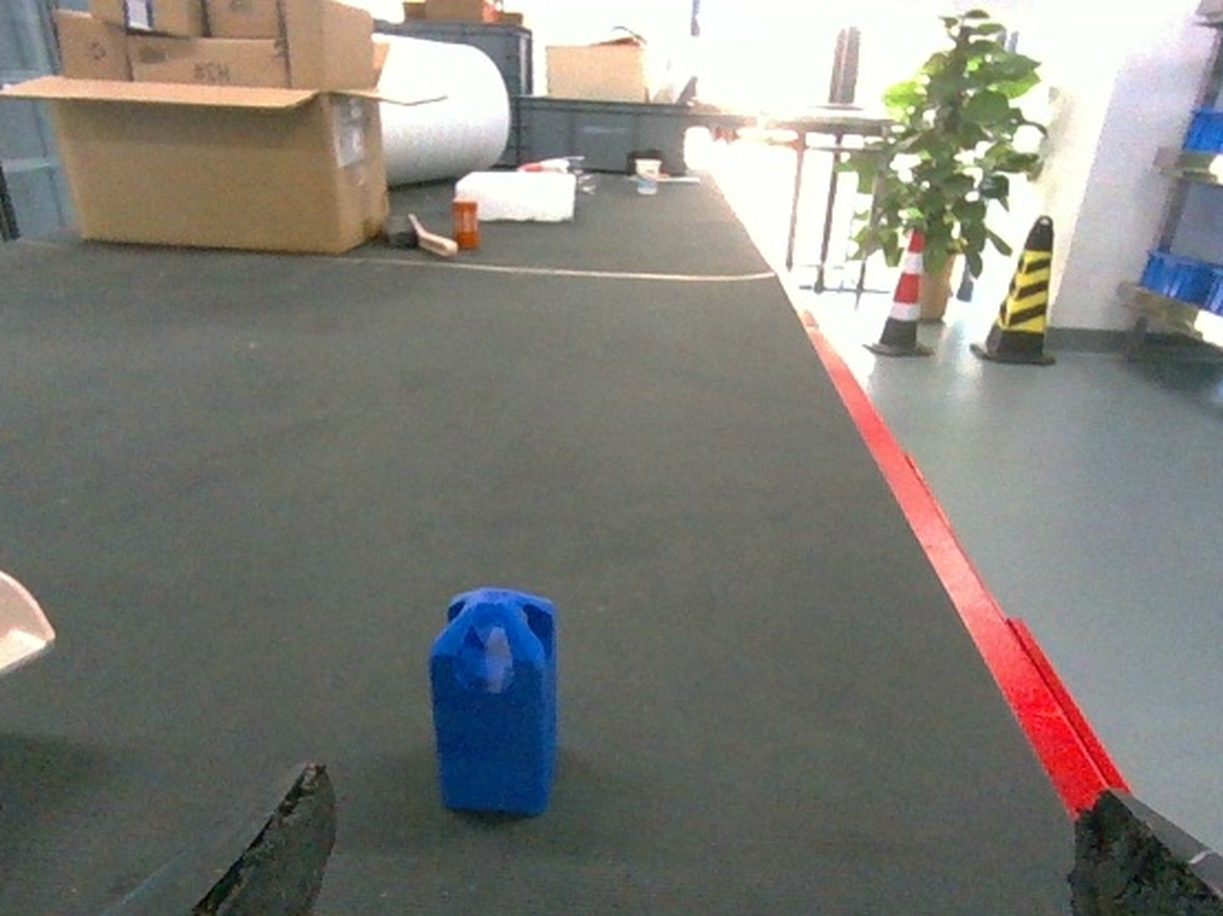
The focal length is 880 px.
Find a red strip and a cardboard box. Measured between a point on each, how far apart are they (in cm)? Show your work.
Red strip: pixel (1071, 751), depth ≈ 43.3 cm
Cardboard box: pixel (89, 45), depth ≈ 135.0 cm
Gap across the image ≈ 137.3 cm
Depth gap = 135.0 - 43.3 = 91.7 cm
Straight-line distance = √(gap across the image² + depth gap²) = √(137.3² + 91.7²) = 165.1 cm
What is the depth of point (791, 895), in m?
0.34
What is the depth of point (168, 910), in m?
0.07
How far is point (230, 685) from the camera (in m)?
0.45
